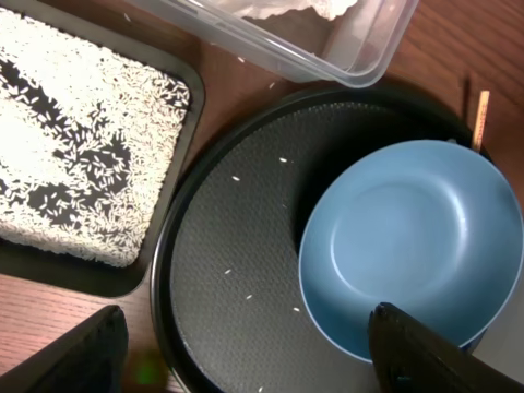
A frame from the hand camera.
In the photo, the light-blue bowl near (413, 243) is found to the right of the gripper.
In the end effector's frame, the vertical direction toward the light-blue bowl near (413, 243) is down.
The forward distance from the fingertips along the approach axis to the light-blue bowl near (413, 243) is 22.5 cm.
